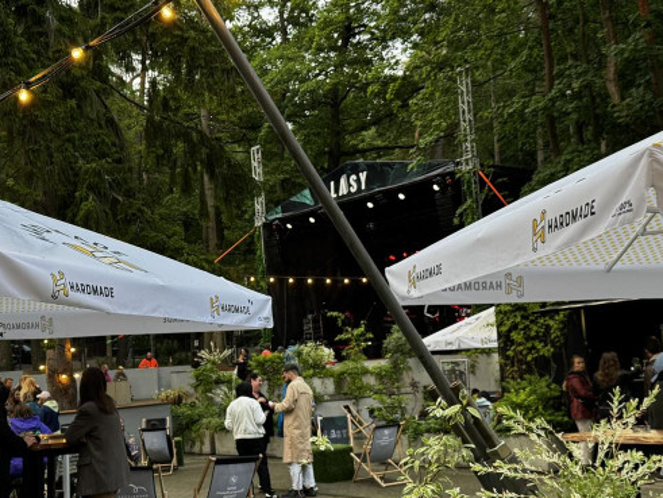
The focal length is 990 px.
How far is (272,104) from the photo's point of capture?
16.5ft

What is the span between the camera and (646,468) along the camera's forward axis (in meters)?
3.64

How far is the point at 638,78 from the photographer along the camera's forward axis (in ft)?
59.7

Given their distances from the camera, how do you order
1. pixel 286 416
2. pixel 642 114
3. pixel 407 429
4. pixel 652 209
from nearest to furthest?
pixel 652 209, pixel 407 429, pixel 286 416, pixel 642 114

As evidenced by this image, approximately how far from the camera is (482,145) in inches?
1163

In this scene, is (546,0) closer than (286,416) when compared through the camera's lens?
No

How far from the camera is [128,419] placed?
788 inches

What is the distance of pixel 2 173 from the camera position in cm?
1582

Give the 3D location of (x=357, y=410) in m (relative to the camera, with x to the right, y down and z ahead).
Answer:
(0.43, 2.77, 16.81)

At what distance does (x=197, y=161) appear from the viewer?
54.7 feet

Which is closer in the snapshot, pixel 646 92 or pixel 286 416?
pixel 286 416

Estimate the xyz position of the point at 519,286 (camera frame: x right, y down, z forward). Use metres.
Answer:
(1.43, 0.30, 7.68)

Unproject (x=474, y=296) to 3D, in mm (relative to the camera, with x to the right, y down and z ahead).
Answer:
(1112, 376, 7830)

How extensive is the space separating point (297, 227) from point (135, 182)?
12601mm

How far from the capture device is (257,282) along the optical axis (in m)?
30.2

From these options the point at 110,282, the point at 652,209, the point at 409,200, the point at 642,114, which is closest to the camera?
the point at 652,209

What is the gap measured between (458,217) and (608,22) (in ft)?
16.8

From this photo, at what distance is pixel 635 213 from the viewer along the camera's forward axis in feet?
14.6

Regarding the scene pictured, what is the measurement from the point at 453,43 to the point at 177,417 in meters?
9.25

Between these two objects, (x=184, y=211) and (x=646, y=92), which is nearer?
(x=646, y=92)

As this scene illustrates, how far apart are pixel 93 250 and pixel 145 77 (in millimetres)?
10288

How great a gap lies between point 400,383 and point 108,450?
437 inches

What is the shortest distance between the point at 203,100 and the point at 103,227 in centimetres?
261
